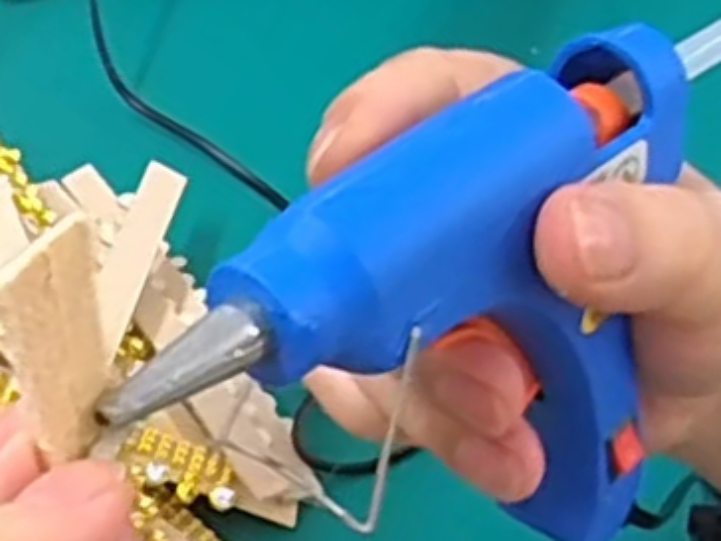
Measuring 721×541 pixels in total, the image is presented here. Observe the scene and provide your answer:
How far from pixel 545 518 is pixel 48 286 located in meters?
0.14

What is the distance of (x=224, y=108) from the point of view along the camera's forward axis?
24.73 inches

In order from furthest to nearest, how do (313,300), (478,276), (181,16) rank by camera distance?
(181,16) > (478,276) > (313,300)

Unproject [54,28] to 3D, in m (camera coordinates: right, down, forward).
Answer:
(-0.159, -0.125, 0.631)

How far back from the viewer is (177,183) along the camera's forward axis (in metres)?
0.50

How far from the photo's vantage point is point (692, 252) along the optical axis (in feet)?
0.65

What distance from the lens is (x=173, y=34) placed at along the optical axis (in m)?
0.62

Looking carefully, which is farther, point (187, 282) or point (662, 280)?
point (187, 282)

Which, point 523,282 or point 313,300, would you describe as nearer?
point 313,300

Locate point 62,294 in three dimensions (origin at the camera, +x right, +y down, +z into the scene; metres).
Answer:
(-0.035, 0.003, 0.140)

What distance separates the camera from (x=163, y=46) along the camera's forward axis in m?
0.62

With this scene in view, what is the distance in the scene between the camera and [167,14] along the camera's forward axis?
2.034 feet

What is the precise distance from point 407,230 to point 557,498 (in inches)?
3.71

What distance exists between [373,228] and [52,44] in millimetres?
503

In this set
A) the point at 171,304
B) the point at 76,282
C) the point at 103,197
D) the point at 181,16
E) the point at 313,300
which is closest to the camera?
the point at 76,282

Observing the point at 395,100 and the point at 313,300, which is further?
the point at 395,100

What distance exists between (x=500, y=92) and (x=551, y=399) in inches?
2.70

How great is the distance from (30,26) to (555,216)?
0.51 m

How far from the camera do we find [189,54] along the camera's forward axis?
62.4 cm

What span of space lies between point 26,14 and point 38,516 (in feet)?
1.83

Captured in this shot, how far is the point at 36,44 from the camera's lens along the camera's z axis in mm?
641

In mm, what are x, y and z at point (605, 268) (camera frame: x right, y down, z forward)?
(38, 0, 189)

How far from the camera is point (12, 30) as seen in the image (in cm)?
64.9
